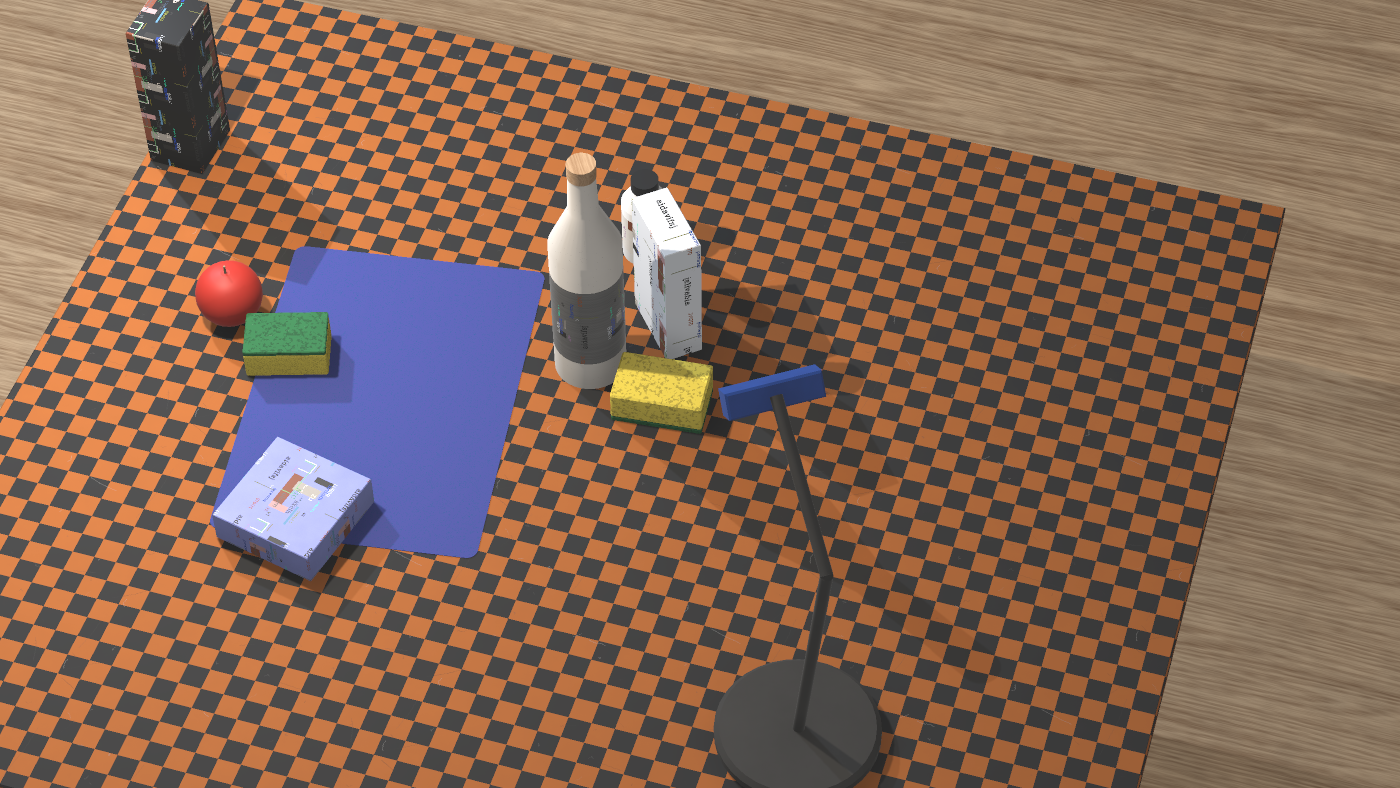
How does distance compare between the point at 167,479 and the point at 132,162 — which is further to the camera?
the point at 132,162

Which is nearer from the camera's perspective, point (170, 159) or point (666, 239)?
point (666, 239)

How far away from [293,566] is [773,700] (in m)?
0.505

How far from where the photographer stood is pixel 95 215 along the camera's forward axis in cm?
458.4

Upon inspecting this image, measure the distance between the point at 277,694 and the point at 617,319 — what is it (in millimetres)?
526

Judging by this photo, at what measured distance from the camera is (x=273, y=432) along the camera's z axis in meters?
3.304

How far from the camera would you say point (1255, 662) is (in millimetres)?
4070

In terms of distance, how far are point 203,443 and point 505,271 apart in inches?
15.19

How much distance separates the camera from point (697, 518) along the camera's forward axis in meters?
3.229

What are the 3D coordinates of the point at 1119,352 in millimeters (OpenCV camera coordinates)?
(445, -44, 3368)

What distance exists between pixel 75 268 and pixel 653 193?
148.5cm

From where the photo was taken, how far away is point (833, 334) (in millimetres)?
3386

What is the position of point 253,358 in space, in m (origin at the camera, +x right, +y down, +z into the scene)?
(-0.468, -0.037, 3.330)

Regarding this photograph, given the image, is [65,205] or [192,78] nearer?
[192,78]

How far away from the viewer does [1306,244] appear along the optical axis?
453.3cm

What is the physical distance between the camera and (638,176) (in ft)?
11.106

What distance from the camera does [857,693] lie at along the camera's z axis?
120.81 inches
